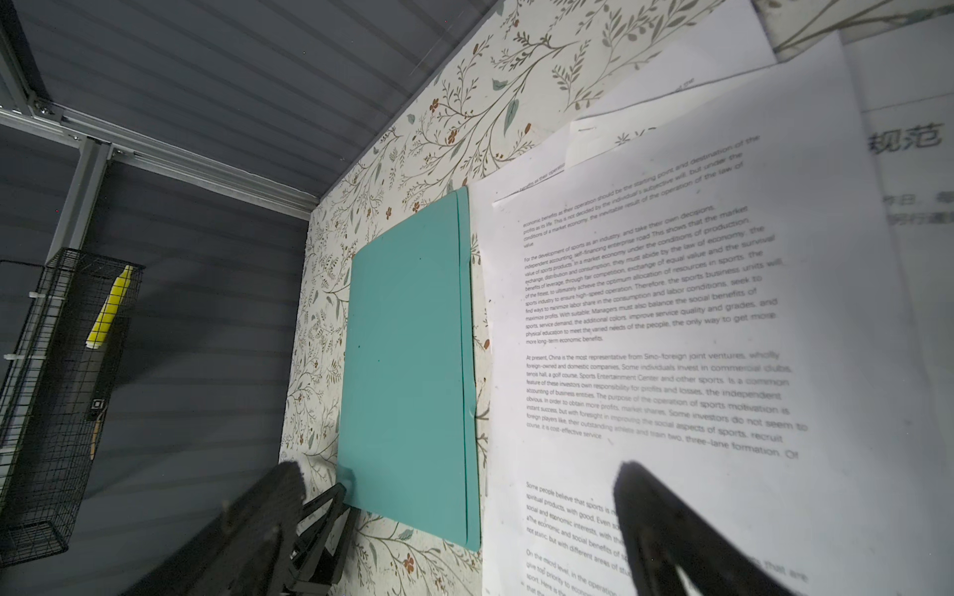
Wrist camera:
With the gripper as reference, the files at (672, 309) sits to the right.
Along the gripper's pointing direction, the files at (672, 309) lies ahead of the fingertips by 0.097 m.
